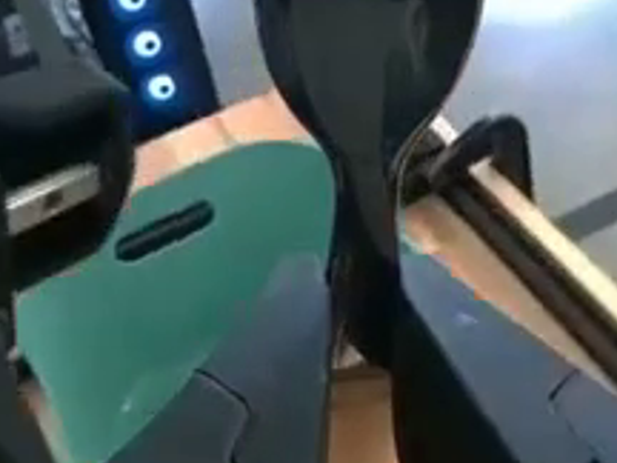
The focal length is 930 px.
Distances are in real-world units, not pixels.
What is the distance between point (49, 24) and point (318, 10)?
1717mm

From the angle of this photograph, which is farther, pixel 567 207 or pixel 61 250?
pixel 567 207

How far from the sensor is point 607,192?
70.91 inches

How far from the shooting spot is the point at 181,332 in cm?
54.6

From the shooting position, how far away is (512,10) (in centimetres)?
235.7

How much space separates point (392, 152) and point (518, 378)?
35 millimetres

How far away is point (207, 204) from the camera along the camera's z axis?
53.2cm

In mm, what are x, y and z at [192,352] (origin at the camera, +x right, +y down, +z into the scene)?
(-68, 69, 550)

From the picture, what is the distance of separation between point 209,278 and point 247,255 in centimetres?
2.5

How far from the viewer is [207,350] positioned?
0.55 m

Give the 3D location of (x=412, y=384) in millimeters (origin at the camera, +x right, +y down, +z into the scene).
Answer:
(10, 14, 89)

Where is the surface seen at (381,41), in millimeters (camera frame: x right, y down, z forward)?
(8, -21, 100)

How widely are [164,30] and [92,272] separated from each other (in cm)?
171.1

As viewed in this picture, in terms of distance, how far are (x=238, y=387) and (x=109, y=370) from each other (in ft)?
1.53

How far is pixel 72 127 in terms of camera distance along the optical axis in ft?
0.77

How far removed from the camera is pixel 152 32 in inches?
83.82

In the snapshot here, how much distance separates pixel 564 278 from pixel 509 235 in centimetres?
4.9

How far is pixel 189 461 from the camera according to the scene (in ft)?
0.21

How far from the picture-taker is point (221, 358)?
8.0 centimetres
